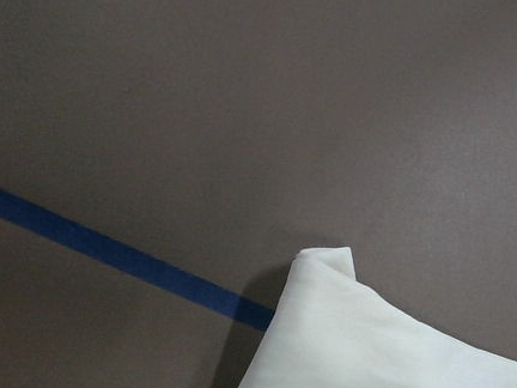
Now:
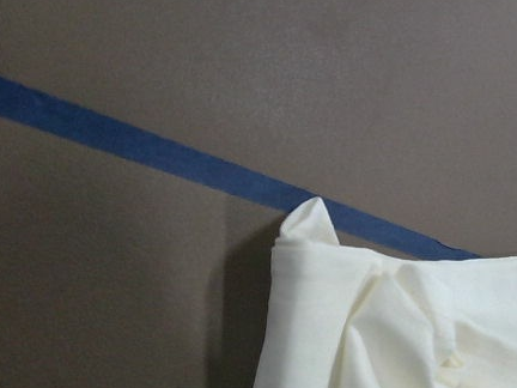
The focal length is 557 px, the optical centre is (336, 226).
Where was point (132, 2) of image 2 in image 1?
[149, 164]
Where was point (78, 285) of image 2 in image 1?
[66, 358]
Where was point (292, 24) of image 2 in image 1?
[278, 178]
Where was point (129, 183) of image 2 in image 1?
[120, 289]
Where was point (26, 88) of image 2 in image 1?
[63, 218]
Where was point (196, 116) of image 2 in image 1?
[183, 244]
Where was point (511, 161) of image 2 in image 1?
[507, 303]
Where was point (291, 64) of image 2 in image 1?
[272, 208]
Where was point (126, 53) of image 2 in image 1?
[137, 197]
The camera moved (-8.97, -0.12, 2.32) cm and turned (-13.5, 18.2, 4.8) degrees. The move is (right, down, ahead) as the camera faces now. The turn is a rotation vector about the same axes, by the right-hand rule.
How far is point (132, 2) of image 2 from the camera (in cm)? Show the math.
Same point in image 1: (149, 164)
Lens distortion: small
Without the rotation = (149, 164) rotated by (13.5, -18.2, -4.8) degrees = (-113, 27)
Parallax in x = -113 - 132 = -245 px
Pixels from centre = -113 - 336 = -449 px
Depth = (focal length * move right - pixels from centre * move ahead) / parallax = (557 * (-8.97) - (-449) * 2.32) / (-245) = (-4996.29 - (-1041.68)) / (-245) = -3954.61 / (-245) = 16.1 cm
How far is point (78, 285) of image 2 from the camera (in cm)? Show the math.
Same point in image 1: (66, 358)
Lens distortion: small
Without the rotation = (66, 358) rotated by (13.5, -18.2, -4.8) degrees = (-176, 273)
Parallax in x = -176 - 78 = -254 px
Pixels from centre = -176 - 336 = -512 px
Depth = (focal length * move right - pixels from centre * move ahead) / parallax = (557 * (-8.97) - (-512) * 2.32) / (-254) = (-4996.29 - (-1187.84)) / (-254) = -3808.45 / (-254) = 15.0 cm
